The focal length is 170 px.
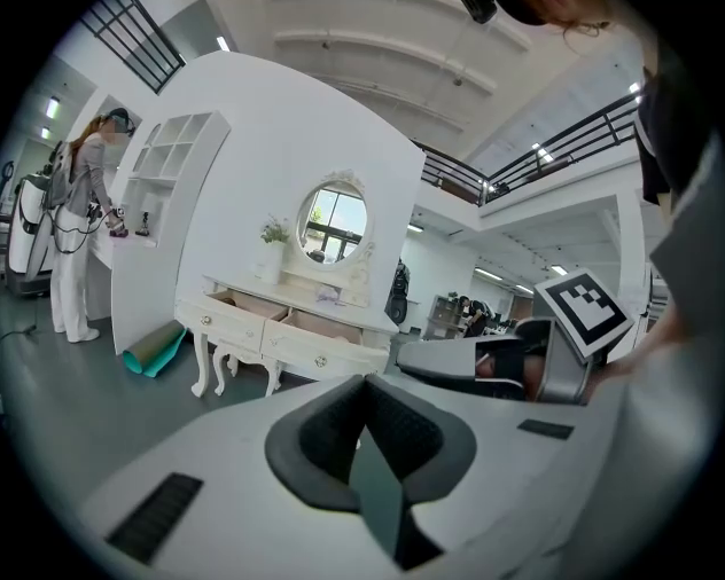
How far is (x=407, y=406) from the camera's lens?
0.228 feet

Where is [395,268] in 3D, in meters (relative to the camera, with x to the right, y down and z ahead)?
(0.226, -0.147, 1.173)

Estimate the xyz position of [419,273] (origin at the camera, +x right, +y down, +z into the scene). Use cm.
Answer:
(133.6, -39.0, 393.7)

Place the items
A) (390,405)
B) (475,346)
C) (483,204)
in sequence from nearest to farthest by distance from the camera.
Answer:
(390,405), (475,346), (483,204)

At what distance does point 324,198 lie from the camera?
1090 mm

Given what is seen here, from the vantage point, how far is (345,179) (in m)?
1.044

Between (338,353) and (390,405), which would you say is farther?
(338,353)

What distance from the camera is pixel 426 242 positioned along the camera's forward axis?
3.910m

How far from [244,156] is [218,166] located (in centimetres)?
26.1

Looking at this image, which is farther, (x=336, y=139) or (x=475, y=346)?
(x=336, y=139)

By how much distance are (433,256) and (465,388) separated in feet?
14.046

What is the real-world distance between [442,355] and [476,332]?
3.815m

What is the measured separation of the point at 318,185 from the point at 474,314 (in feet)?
12.366

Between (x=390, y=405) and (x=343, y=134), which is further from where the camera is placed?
(x=343, y=134)

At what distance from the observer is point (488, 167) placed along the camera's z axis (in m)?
3.420

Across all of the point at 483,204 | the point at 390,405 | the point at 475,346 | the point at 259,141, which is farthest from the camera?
the point at 483,204

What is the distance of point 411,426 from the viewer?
65mm

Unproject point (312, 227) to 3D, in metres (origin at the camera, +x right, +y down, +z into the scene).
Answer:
(-0.337, -0.421, 1.099)

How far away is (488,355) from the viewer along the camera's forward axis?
10.4 centimetres

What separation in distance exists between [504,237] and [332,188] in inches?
137.85

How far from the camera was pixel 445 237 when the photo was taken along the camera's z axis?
396.3 centimetres

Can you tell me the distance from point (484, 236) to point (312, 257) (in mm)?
3513

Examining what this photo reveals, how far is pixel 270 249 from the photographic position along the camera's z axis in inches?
34.08
